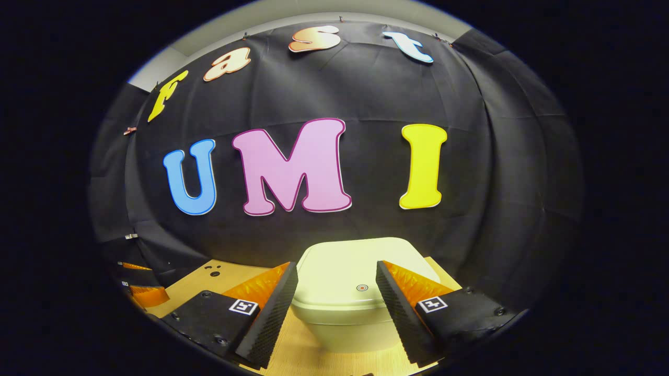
Query: Estimate depth: point (x=322, y=119). Use centimetres. Round it.
Result: 41 centimeters
Query: Which of point (x=441, y=279) and point (x=214, y=260) is at the front, depth-wise?
Result: point (x=441, y=279)
Query: How far back from the lens is point (x=290, y=125) (centimetres)? Round it.
Result: 42 centimeters
